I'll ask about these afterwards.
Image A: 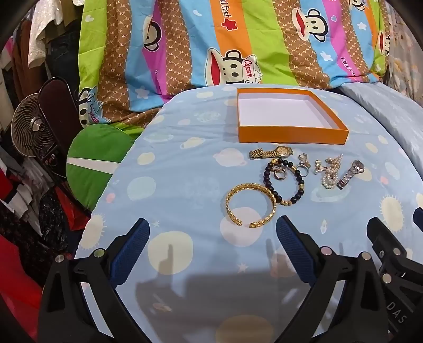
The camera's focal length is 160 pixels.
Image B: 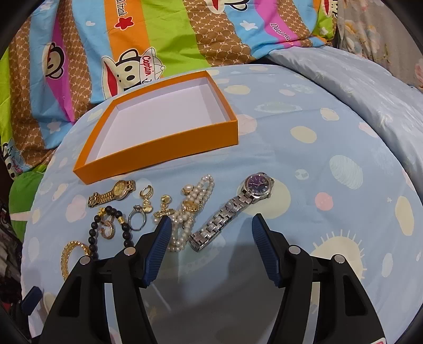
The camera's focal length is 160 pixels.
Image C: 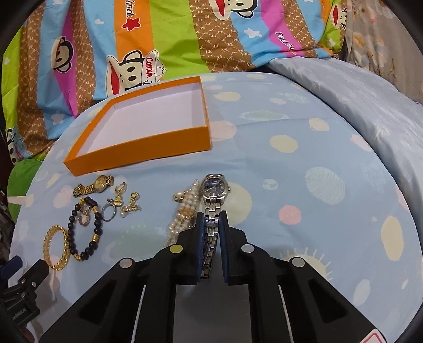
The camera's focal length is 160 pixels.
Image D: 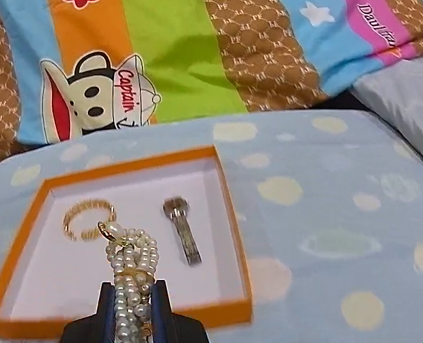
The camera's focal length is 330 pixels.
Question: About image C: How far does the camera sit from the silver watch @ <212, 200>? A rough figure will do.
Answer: Estimated at 0.13 metres.

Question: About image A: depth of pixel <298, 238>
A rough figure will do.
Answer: It's 0.08 metres away.

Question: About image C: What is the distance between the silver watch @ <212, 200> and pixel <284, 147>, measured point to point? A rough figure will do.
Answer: approx 0.11 metres

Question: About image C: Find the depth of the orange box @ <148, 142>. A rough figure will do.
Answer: Roughly 0.16 metres from the viewpoint.

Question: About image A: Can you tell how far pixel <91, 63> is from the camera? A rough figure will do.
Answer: 0.34 metres.

